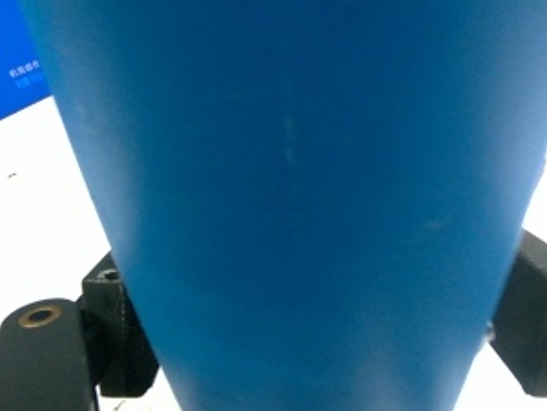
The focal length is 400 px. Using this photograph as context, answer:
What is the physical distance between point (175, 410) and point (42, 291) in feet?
0.292

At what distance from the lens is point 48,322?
0.066 m

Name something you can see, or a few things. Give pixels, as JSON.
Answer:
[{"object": "blue bottle", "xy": [307, 192]}]

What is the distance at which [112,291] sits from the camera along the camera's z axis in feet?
0.241

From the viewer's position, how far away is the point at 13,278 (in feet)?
0.612

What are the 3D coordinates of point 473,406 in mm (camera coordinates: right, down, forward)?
(64, 65, 125)

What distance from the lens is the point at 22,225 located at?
215 millimetres

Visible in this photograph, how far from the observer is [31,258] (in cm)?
19.6

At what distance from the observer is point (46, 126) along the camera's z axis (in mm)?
304

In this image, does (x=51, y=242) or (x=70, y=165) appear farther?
(x=70, y=165)

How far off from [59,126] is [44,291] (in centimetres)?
16.9

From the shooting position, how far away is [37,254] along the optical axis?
0.647 ft

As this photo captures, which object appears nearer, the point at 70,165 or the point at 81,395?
the point at 81,395

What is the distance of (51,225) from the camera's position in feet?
0.703

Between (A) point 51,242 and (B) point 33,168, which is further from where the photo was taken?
(B) point 33,168

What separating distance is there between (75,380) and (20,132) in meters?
0.307

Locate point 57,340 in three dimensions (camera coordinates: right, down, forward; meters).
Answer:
(-0.033, 0.021, 0.061)
